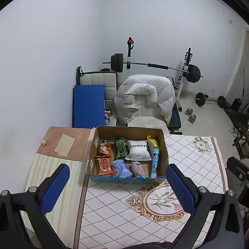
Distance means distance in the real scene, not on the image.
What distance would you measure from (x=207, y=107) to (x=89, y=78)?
8.095 ft

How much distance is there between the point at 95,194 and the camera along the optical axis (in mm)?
456

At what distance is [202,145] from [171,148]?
0.810 feet

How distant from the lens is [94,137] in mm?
544

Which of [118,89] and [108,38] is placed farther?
[108,38]

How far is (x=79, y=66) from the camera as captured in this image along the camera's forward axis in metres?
1.015

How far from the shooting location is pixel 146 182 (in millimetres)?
457

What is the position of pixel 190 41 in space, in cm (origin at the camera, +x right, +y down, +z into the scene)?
(122.8, -150.4, 147.7)

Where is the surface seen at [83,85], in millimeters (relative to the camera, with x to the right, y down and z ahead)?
(-386, -374, 1024)

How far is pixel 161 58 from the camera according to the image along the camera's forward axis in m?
1.828

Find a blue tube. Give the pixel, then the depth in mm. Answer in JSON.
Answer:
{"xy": [155, 161], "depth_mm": 521}

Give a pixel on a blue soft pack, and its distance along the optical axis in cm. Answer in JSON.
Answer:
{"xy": [121, 168], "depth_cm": 50.2}

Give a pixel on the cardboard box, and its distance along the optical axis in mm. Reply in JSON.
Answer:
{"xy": [130, 131], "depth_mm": 599}

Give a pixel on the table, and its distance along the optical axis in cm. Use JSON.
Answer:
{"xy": [189, 158], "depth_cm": 58.9}

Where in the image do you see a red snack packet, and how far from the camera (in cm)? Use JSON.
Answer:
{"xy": [104, 166], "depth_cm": 51.1}

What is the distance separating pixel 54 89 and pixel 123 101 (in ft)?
1.944

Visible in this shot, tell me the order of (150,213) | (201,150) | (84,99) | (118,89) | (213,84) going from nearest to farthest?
1. (150,213)
2. (201,150)
3. (84,99)
4. (118,89)
5. (213,84)

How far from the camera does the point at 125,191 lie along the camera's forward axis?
0.473 meters

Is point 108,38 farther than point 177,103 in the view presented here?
No

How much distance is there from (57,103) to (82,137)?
370 mm

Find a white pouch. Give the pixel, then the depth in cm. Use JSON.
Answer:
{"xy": [138, 150], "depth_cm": 55.1}

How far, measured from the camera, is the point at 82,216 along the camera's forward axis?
37.7 cm

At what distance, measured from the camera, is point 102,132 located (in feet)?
2.012
